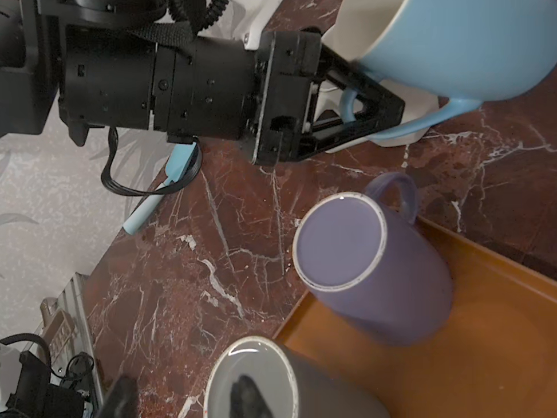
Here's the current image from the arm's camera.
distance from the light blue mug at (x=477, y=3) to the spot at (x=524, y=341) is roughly 19.7 cm
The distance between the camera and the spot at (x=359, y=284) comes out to 27.9 cm.
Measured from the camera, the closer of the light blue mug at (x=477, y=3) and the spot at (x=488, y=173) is the light blue mug at (x=477, y=3).
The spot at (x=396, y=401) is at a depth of 32.4 cm.
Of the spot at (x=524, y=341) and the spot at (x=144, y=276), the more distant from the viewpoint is the spot at (x=144, y=276).
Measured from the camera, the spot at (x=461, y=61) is 24.0 cm away.
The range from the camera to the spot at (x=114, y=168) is 73.1 cm.
